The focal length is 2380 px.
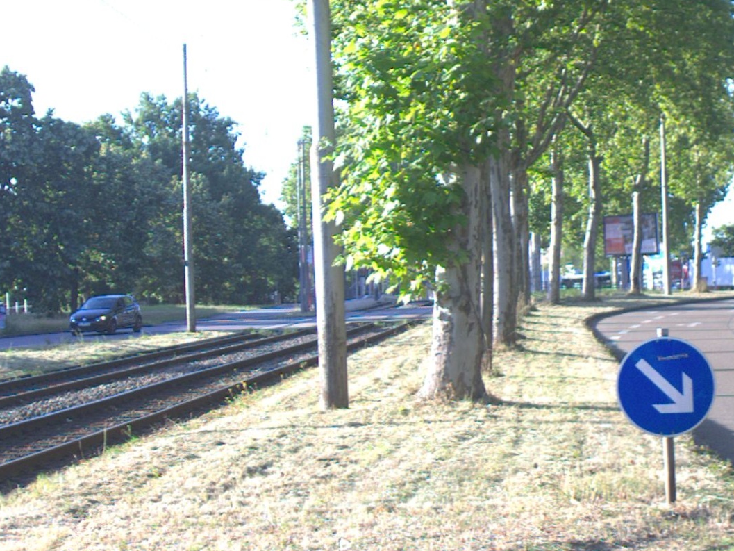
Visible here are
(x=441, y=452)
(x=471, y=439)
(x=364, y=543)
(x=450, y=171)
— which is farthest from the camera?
(x=450, y=171)

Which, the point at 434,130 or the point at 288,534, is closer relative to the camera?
the point at 288,534

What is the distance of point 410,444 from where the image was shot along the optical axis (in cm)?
2074

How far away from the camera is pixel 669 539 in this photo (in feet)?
43.6

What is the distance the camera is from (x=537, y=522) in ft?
45.4

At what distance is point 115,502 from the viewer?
16784mm

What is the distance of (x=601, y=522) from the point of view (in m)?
13.7

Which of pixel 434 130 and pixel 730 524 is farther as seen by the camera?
pixel 434 130

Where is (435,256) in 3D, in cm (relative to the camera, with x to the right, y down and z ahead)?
(70, -20, 2467)

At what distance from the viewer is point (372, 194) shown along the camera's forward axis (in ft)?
81.9

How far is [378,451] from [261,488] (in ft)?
8.57

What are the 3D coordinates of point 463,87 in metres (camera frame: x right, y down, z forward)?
(1.01, -1.96, 25.06)

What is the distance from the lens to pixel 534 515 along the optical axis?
47.6 ft

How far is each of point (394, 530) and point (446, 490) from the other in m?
3.14

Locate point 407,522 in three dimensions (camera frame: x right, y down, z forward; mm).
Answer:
(251, 1495, 14488)

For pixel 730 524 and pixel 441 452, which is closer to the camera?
pixel 730 524

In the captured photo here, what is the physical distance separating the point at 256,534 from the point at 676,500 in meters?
2.72

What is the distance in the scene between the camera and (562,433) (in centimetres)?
2149

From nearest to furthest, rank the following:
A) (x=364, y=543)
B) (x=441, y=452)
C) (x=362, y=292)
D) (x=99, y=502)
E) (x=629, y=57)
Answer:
(x=364, y=543) < (x=99, y=502) < (x=441, y=452) < (x=362, y=292) < (x=629, y=57)

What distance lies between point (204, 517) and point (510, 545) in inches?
131

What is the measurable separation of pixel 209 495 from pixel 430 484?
1.61 m

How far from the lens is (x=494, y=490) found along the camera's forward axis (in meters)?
16.9

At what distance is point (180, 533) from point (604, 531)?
9.01ft
